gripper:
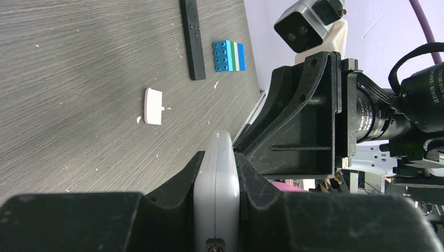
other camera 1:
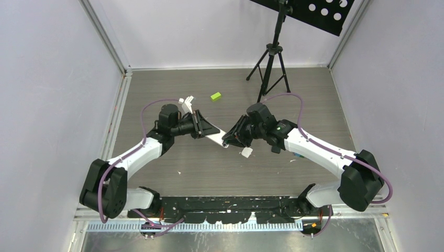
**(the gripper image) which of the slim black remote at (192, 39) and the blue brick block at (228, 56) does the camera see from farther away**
the blue brick block

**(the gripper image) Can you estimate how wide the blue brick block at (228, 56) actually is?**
about 0.065 m

